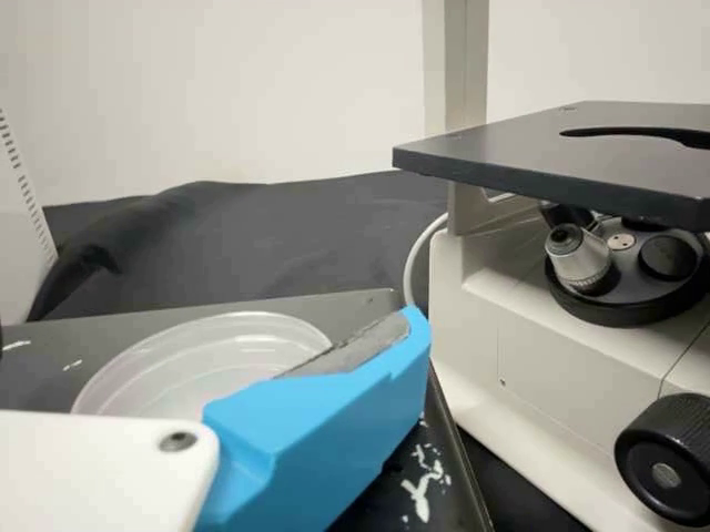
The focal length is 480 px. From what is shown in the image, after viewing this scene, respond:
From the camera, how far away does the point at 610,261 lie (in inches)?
9.36

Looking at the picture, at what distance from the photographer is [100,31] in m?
1.001

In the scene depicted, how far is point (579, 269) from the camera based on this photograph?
0.762 ft

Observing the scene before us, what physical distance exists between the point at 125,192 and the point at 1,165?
645 millimetres

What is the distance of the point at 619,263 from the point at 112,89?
1101 millimetres

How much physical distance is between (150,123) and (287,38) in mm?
357

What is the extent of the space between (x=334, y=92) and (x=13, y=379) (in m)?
0.947

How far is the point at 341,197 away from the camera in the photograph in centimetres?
92.6

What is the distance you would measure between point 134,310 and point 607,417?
19.02 inches

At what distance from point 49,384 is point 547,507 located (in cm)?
26.4

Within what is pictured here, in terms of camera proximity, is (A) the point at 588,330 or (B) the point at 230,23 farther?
(B) the point at 230,23

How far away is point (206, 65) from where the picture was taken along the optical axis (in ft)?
3.382

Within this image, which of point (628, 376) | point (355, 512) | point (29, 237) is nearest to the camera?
point (355, 512)

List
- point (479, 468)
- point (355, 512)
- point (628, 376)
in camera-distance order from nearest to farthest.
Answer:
1. point (355, 512)
2. point (628, 376)
3. point (479, 468)

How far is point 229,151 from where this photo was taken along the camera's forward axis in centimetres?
110.3

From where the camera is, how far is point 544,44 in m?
0.959

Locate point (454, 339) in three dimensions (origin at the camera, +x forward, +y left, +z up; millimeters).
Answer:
(341, -70, -53)

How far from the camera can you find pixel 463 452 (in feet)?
0.562

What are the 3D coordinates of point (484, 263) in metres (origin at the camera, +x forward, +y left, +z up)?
(0.323, -0.086, 0.001)

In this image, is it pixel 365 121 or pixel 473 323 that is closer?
pixel 473 323

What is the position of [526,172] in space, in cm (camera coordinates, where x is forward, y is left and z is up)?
(20.8, -7.3, 4.0)

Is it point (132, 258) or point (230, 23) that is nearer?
point (132, 258)

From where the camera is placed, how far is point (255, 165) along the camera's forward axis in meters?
1.117
